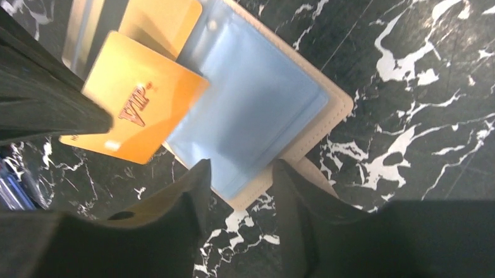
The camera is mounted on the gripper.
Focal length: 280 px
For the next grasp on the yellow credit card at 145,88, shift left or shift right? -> left
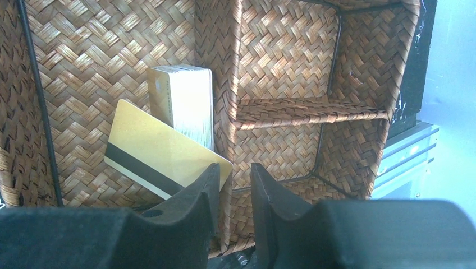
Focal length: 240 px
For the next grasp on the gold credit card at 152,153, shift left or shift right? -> left
